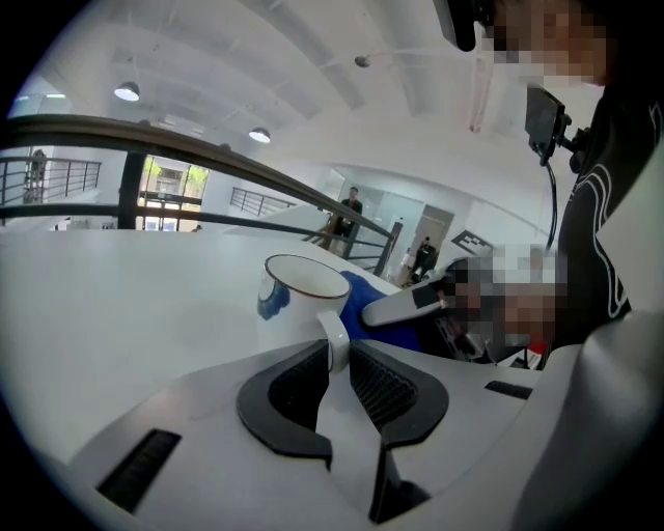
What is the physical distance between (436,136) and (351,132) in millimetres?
1851

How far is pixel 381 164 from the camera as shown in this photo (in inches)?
110.57

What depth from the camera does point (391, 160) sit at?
8.826 feet

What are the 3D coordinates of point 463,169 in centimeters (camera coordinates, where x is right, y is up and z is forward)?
(226.3, 172.5, 207.9)

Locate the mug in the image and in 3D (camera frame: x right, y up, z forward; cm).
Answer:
(296,296), at (-3.0, -2.3, 11.4)

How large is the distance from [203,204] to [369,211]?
601.6cm

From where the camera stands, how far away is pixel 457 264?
0.143 m

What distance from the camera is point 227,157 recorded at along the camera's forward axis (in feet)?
1.354

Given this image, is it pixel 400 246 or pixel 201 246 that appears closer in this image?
pixel 201 246

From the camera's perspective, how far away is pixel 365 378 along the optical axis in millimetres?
83

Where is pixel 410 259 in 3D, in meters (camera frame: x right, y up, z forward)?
(2.334, 0.192, 4.681)

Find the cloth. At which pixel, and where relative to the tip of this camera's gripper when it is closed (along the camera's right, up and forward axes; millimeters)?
[365, 302], offset (24, 14, 56)

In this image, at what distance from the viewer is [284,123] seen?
3776mm

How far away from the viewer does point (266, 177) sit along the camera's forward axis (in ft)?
1.883

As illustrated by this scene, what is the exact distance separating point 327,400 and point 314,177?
171.40 inches

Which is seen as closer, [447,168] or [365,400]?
[365,400]

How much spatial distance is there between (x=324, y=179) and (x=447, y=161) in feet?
10.061

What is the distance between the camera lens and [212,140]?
3.490 metres

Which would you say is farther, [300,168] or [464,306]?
[300,168]
